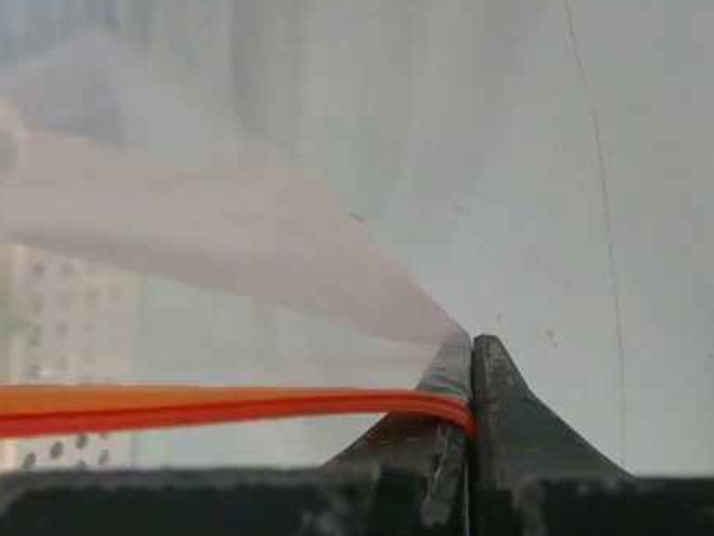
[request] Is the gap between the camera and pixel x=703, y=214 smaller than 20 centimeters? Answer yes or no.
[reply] No
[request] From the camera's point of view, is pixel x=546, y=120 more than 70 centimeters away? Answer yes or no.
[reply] No
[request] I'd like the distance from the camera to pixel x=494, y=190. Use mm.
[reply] 308 millimeters or so.
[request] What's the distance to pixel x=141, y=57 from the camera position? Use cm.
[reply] Close to 39.4 centimeters.
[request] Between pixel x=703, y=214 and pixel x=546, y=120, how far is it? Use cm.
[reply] Around 7.8 centimeters, point to point.
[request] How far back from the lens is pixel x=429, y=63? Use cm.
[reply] It's about 31.9 centimeters away.
